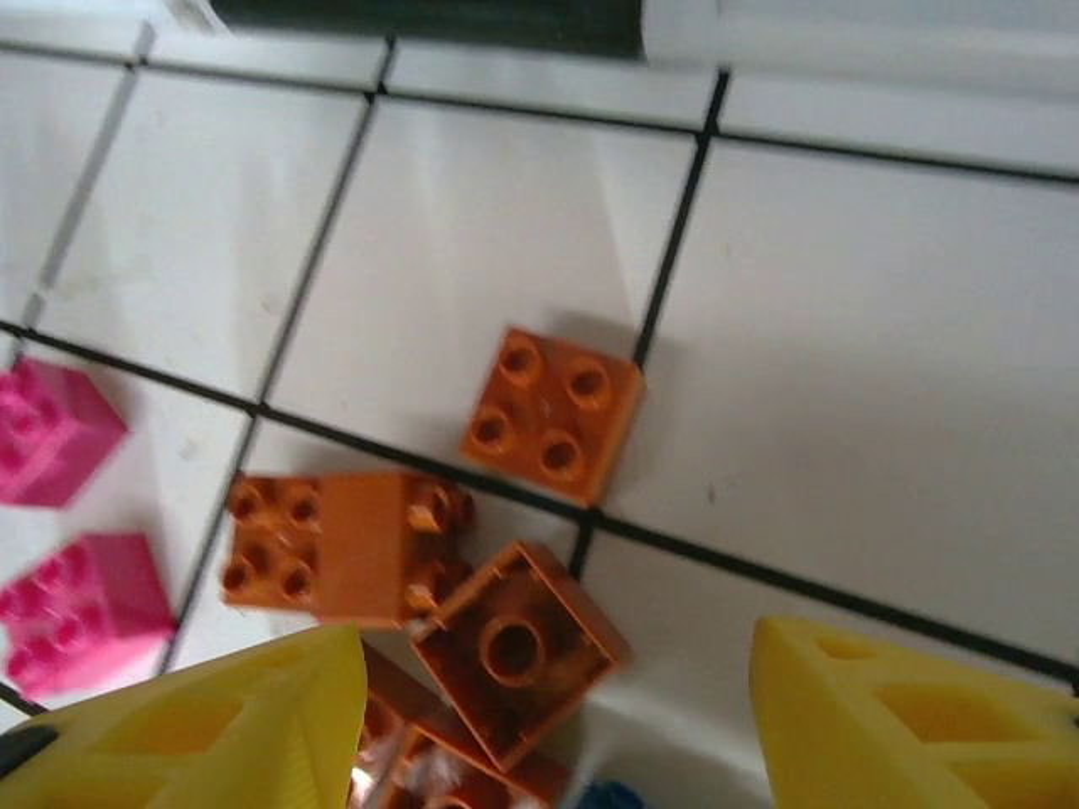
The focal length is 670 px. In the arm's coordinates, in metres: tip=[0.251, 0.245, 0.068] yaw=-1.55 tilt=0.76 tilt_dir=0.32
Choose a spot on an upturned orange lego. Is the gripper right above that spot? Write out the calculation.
Upturned orange lego: pixel (515, 648)
Spot straight below the gripper: (610, 634)
Error right in the image ≈ -0.020 m
Error up in the image ≈ -0.003 m
Image right, in the arm's axes = (cos(yaw), sin(yaw)) = (cos(-1.55), sin(-1.55)) = (0.021, -1.000)
Image up, in the arm's axes = (-sin(yaw), cos(yaw)) = (1.000, 0.021)
Move = error right × image right + error up × image up = -0.020 × (0.021, -1.000) + (-0.003) × (1.000, 0.021) = (-0.003, 0.020) m
Target = tip + move = (0.251, 0.245) + (-0.003, 0.020) = (0.248, 0.265) m
Length of the move = √((-0.003)² + 0.020²) = 0.02022 m
Lined up (within 0.02 m)? 0.02022 ≥ 0.02, so no
